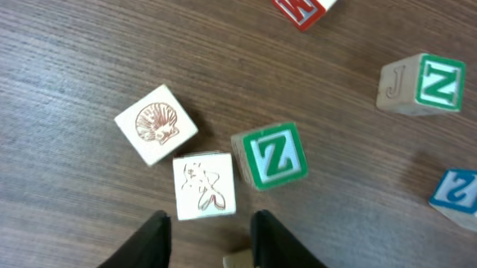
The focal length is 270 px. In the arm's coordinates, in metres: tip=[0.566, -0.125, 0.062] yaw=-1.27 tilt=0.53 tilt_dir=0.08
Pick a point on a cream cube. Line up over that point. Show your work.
Cream cube: pixel (155, 124)
Where the gripper would land: (203, 202)
Gap right in the picture ≈ -0.024 m
Gap up in the picture ≈ 0.039 m
Picture right, in the arm's axes = (cos(yaw), sin(yaw)) = (cos(-1.27), sin(-1.27)) = (0.296, -0.955)
Picture up, in the arm's axes = (-sin(yaw), cos(yaw)) = (0.955, 0.296)
Move = gap right * picture right + gap up * picture up = -0.024 * (0.296, -0.955) + 0.039 * (0.955, 0.296) = (0.030, 0.034) m
Target = tip + move = (0.566, -0.125) + (0.030, 0.034) = (0.596, -0.091) m
Length of the move = sqrt(0.030^2 + 0.034^2) = 0.045 m
Already lined up (within 0.02 m)? 0.045 >= 0.02, so no
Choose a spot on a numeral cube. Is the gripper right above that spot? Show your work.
Numeral cube: pixel (421, 84)
Where the gripper would land: (203, 202)
Gap right in the picture ≈ 0.121 m
Gap up in the picture ≈ 0.064 m
Picture right, in the arm's axes = (cos(yaw), sin(yaw)) = (cos(-1.27), sin(-1.27)) = (0.296, -0.955)
Picture up, in the arm's axes = (-sin(yaw), cos(yaw)) = (0.955, 0.296)
Move = gap right * picture right + gap up * picture up = 0.121 * (0.296, -0.955) + 0.064 * (0.955, 0.296) = (0.097, -0.097) m
Target = tip + move = (0.566, -0.125) + (0.097, -0.097) = (0.663, -0.222) m
Length of the move = sqrt(0.097^2 + (-0.097)^2) = 0.137 m
Lined up (within 0.02 m)? 0.137 >= 0.02, so no
